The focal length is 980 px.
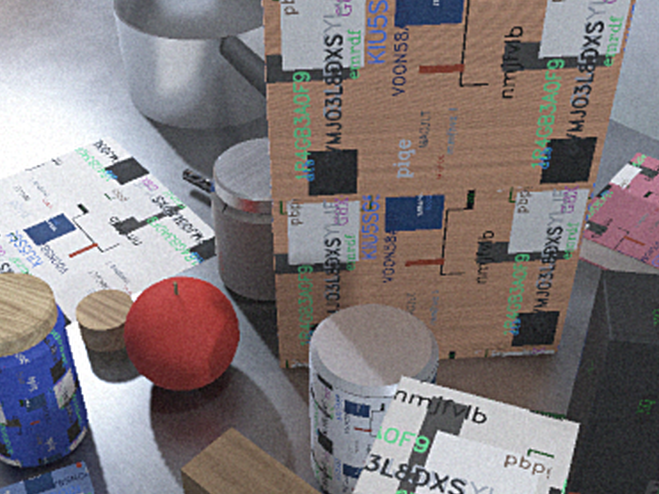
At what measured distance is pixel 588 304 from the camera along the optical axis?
2.451ft

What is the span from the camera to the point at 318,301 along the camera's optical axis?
0.656 metres

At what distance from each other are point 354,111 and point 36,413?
0.266 m

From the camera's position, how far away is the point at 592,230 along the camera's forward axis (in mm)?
779

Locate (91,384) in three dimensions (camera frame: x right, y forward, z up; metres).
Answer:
(-0.168, 0.682, -0.097)

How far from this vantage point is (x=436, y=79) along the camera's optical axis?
55.4cm

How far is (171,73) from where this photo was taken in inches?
35.29

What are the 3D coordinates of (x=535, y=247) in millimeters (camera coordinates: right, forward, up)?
(133, 641, -1)

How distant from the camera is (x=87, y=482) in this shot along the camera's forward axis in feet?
1.930

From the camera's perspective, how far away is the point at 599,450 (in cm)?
45.0

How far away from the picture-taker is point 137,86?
934mm

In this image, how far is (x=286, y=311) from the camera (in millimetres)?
660

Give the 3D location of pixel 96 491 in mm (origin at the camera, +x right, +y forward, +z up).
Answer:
(-148, 613, -155)
